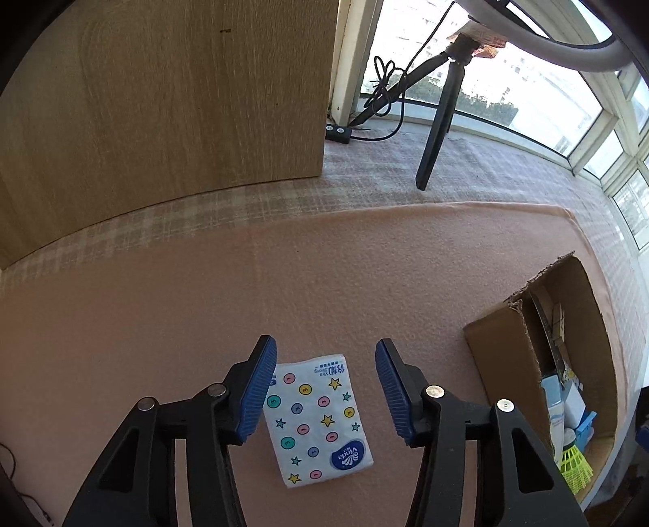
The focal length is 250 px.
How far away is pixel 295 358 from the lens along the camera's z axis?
162mm

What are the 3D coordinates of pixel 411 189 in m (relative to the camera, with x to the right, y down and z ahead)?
(0.095, -0.097, 0.253)

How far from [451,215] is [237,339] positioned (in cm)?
23.9

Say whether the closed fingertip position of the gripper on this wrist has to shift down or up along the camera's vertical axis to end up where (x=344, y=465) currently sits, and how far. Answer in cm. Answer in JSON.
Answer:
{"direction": "down", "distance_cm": 7.2}

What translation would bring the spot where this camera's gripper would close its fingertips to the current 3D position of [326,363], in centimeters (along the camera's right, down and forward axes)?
(0.0, 1.5, 0.6)

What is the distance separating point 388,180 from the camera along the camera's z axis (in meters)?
0.254

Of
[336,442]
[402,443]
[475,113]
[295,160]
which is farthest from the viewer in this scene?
[475,113]

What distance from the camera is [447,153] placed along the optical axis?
0.309 meters

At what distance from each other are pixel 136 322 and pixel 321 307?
0.149 m

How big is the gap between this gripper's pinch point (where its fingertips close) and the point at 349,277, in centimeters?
7.4

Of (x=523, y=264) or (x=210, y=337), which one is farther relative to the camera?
(x=523, y=264)

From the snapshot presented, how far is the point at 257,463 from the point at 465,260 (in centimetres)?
24.6

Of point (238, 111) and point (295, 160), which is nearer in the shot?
point (238, 111)

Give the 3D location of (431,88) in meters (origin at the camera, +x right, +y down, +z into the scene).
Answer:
(0.184, -0.326, 0.314)

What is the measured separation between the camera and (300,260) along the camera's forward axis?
0.638ft

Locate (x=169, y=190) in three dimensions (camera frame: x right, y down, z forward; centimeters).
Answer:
(-15.1, -8.3, 19.7)

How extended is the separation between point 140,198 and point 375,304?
0.796ft

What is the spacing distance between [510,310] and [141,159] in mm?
314

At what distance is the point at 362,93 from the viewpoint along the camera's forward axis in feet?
0.808

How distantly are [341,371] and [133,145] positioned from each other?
9.62 inches

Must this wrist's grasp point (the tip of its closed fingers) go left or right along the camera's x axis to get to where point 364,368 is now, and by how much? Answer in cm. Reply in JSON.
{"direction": "right", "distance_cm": 2.7}

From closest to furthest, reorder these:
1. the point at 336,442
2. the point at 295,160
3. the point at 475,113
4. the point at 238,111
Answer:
1. the point at 336,442
2. the point at 238,111
3. the point at 295,160
4. the point at 475,113

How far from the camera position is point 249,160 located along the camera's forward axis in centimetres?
20.4

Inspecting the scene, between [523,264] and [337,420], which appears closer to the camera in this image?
[337,420]

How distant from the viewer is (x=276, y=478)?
12.2 centimetres

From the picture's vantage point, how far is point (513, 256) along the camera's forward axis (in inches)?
9.17

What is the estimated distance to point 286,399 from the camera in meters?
0.124
